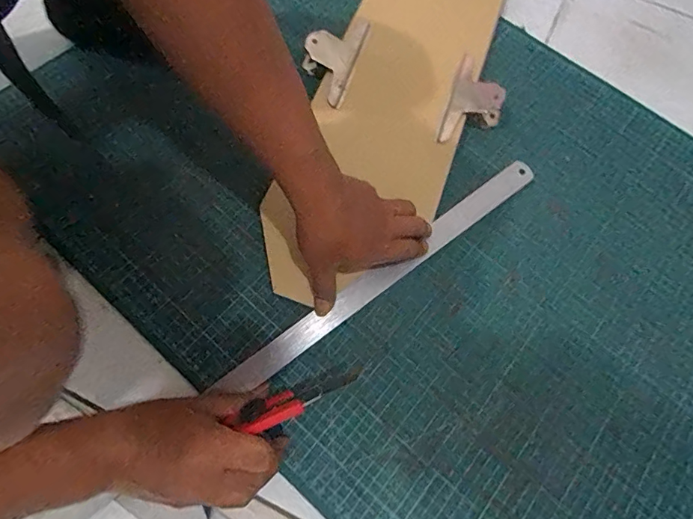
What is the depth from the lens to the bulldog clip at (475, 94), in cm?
55.2
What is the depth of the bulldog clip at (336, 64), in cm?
56.3
